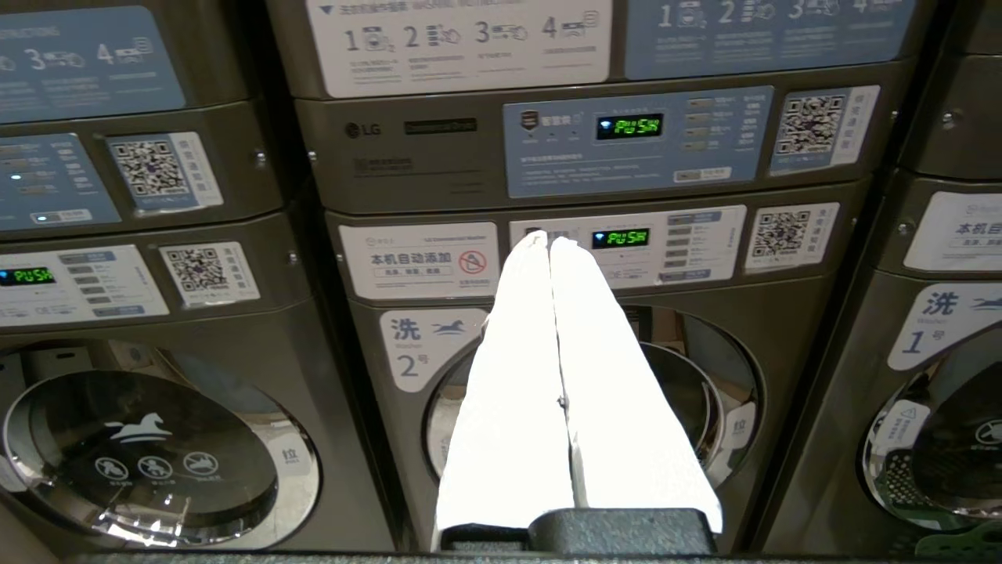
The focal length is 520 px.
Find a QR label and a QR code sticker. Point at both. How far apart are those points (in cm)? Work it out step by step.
QR label: at (210, 269), depth ≈ 64.7 cm
QR code sticker: at (812, 112), depth ≈ 55.6 cm
Gap in the image plane ≈ 71.6 cm
Depth gap = 64.7 - 55.6 = 9.1 cm
Straight-line distance = √(gap in the image plane² + depth gap²) = √(71.6² + 9.1²) = 72.2 cm
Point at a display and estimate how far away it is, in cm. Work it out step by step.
Location: (617, 126)
Opposite edges: (597, 128), (662, 124)
Apparent span = √((662 - 597)² + (128 - 124)²) = 65 px
Actual span ≈ 7.0 cm
Distance from the camera = focal length · actual span / apparent span = 520 · 7.0 / 65 = 56.0 cm
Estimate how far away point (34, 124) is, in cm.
53.5
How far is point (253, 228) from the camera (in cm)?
62.7
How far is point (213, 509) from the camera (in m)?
0.944
